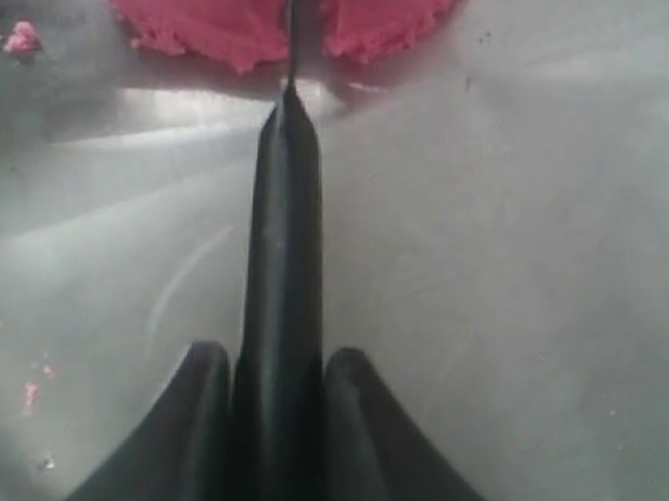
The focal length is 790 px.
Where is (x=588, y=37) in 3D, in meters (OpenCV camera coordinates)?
(0.056, -0.047, 0.179)

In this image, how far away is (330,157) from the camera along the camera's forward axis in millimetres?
168

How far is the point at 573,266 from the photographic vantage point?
165 millimetres

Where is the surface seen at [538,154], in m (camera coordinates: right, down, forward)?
(0.043, -0.021, 0.171)

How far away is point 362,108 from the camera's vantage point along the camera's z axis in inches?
6.78

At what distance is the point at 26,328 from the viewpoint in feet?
0.499

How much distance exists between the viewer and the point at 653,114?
17.5 cm

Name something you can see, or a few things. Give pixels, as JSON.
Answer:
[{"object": "knife handle", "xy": [280, 279]}]

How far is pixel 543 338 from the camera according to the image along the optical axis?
6.31 inches

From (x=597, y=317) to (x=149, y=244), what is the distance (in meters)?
0.091

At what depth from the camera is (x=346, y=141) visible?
0.556 feet

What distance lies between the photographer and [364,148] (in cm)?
17.0

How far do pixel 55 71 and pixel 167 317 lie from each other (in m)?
0.061

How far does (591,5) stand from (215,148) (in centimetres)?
9.1

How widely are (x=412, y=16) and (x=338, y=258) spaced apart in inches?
2.05
